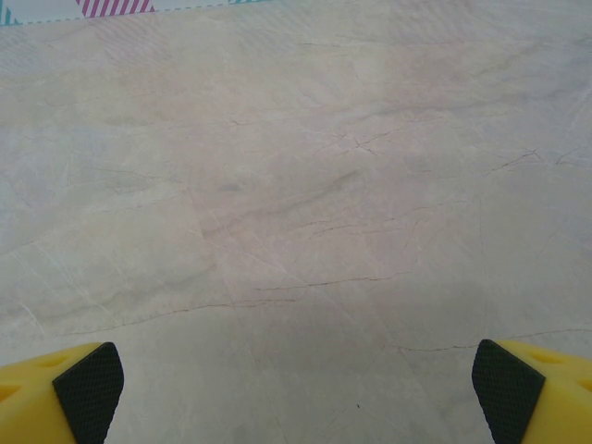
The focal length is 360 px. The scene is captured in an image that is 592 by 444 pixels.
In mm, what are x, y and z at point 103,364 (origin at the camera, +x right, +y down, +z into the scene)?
(-45, 34, 86)

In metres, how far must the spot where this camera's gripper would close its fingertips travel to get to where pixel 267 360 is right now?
0.068

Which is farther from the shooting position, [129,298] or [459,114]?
[459,114]

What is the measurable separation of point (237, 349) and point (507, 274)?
0.127 m

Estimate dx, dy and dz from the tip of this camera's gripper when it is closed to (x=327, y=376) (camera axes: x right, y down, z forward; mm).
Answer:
(13, 28, 56)

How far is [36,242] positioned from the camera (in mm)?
209

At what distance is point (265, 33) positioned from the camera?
12.76 inches

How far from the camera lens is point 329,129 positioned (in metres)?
0.238

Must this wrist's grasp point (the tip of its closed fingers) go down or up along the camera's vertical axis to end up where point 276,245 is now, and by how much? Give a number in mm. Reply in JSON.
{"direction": "up", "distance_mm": 24}

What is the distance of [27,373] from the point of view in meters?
0.074

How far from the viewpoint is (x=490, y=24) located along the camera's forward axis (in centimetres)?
29.1

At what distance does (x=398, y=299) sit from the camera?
0.164 m

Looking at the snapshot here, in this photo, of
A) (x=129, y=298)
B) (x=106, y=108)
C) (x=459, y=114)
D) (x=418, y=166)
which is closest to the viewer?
(x=129, y=298)

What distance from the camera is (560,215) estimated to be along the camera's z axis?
0.590 ft

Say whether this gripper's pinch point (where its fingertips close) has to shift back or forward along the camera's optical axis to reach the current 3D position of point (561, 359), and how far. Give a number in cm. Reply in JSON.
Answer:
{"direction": "back", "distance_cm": 1.7}

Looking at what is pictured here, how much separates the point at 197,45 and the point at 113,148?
0.448 feet

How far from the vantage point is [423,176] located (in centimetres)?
20.5

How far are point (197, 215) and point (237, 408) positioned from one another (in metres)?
0.105

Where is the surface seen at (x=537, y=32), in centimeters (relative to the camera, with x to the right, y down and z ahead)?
(18.9, -14.6, 27.6)

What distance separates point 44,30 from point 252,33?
0.239 metres

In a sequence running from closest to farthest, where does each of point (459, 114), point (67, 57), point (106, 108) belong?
1. point (459, 114)
2. point (106, 108)
3. point (67, 57)

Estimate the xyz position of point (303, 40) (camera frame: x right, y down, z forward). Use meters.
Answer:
(0.010, -0.157, 0.310)

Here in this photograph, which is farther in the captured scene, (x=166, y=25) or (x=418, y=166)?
(x=166, y=25)

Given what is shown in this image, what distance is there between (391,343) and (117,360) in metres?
0.107

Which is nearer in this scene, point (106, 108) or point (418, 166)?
point (418, 166)

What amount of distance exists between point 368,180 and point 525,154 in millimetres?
91

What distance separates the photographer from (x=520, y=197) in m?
0.189
